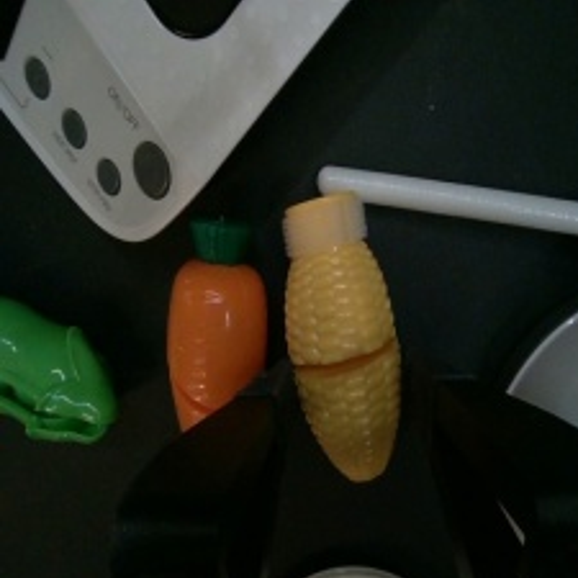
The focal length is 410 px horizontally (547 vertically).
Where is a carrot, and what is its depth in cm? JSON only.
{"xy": [217, 345], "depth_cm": 13.4}
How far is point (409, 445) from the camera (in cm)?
17.6
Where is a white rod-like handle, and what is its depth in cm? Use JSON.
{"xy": [502, 204], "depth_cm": 14.4}
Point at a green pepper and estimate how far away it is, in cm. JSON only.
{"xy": [52, 376], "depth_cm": 15.4}
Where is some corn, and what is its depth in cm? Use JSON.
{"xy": [342, 332], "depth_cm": 13.0}
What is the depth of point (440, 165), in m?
0.15
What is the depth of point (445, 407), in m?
0.11
